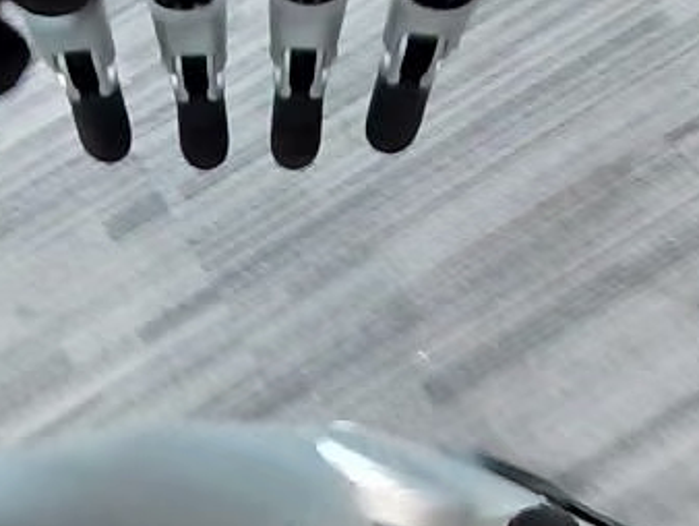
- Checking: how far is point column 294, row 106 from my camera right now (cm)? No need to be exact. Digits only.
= 18
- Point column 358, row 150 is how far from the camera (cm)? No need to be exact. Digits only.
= 62
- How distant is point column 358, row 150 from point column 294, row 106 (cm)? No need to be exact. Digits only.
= 45
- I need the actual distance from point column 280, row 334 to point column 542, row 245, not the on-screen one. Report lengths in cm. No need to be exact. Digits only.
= 25
